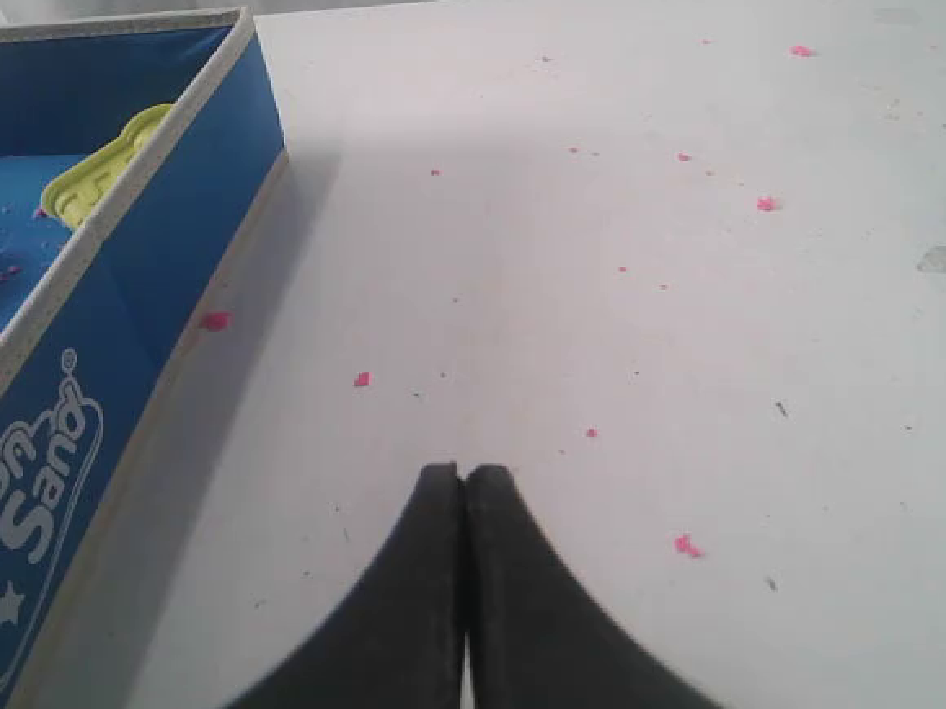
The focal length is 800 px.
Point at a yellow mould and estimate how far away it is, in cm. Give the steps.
Location: (98, 170)
Endpoints: (52, 218), (147, 108)
Size in pixels = √((147 - 52)² + (218 - 108)²) = 145 px
Actual size ≈ 7.1 cm
Depth = focal length × actual size / size in pixels = 800 × 7.1 / 145 = 39.2 cm
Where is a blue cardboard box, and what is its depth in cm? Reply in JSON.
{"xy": [132, 336], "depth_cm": 27.9}
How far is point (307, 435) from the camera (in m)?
0.29
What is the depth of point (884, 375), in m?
0.29
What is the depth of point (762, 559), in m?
0.23
